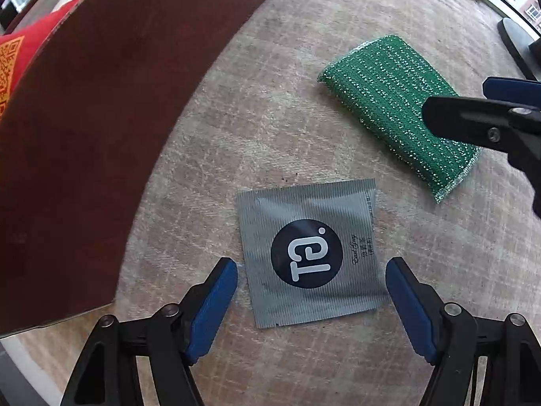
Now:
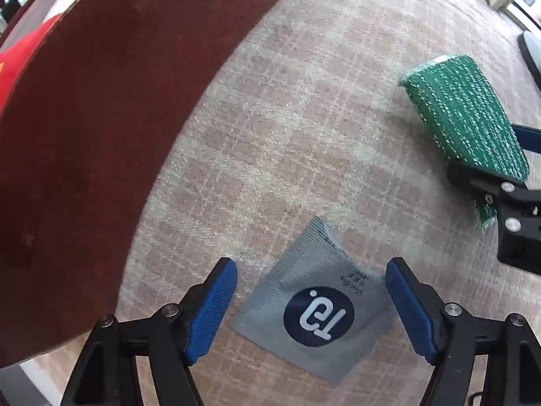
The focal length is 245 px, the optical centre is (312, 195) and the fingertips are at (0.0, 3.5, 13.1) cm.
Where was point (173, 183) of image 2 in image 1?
[175, 160]
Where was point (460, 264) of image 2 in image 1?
[455, 228]
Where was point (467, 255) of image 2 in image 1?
[461, 219]
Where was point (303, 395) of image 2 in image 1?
[311, 371]
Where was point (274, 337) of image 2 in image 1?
[278, 304]
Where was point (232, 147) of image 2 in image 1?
[231, 125]
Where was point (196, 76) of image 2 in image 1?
[195, 64]
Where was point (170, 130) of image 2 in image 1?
[171, 115]
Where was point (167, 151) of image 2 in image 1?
[169, 132]
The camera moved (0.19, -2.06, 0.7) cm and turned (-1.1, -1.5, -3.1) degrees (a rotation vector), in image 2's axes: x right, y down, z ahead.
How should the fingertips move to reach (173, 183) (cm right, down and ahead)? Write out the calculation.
In image 1: (175, 160)
Lens distortion: too large to triangulate
Estimated depth ≈ 12.1 cm
Right of the camera ≈ -7.8 cm
Down from the camera ≈ -0.7 cm
Offset = (right, down, depth) − fingertips = (-7.8, -0.7, 12.1) − (0.0, 3.5, 13.1) = (-7.8, -4.2, -1.0) cm
Would closing now pinch that exact spot? no
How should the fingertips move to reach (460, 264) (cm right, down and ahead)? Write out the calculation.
In image 1: (455, 228)
Lens distortion: too large to triangulate
Estimated depth ≈ 13.7 cm
Right of the camera ≈ 9.9 cm
Down from the camera ≈ 4.6 cm
Offset = (right, down, depth) − fingertips = (9.9, 4.6, 13.7) − (0.0, 3.5, 13.1) = (9.9, 1.1, 0.6) cm
Would closing now pinch that exact spot? no
